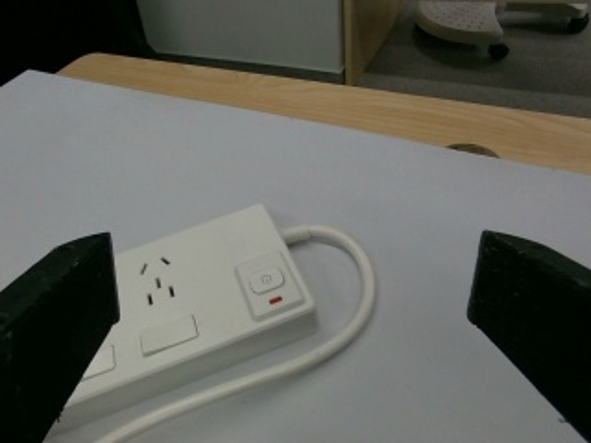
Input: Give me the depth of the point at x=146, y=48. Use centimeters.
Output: ~128.4 cm
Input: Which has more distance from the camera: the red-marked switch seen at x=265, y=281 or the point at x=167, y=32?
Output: the point at x=167, y=32
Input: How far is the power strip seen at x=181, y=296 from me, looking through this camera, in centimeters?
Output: ~21.7 cm
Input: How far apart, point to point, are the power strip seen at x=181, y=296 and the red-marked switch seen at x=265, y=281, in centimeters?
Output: ~4.7 cm
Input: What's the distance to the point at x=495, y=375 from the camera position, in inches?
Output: ~7.9 in
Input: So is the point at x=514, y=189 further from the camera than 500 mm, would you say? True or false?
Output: false
